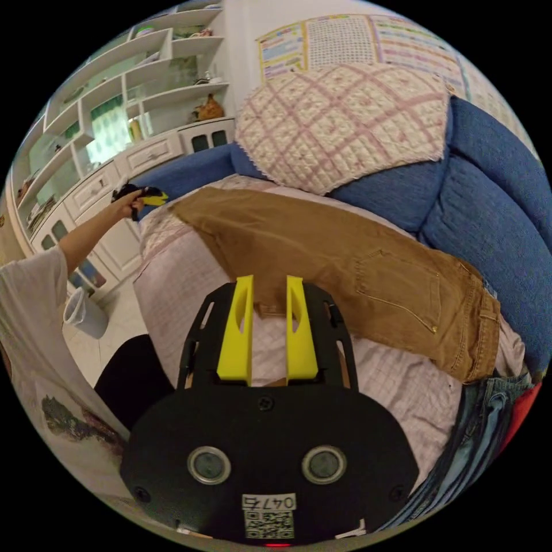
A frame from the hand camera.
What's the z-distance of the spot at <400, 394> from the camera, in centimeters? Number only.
33.3
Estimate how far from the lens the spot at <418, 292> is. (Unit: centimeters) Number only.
50.8
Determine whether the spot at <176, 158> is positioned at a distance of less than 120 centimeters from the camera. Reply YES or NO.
NO
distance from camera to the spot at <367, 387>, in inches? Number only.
14.7
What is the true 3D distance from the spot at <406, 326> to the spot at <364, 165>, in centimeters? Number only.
84.6
